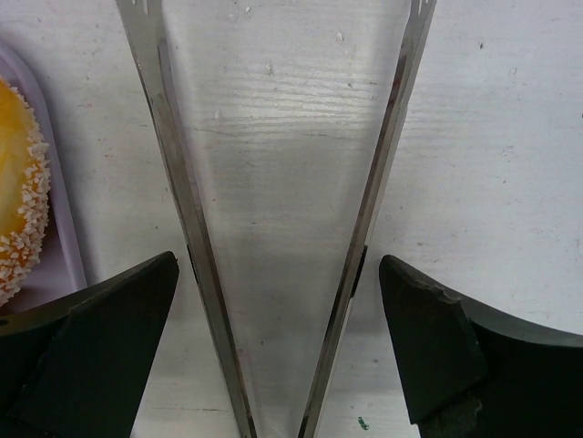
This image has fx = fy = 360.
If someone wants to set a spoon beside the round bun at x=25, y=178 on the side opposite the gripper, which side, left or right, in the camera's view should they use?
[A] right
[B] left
B
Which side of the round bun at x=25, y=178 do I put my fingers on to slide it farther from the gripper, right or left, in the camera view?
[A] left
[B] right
B
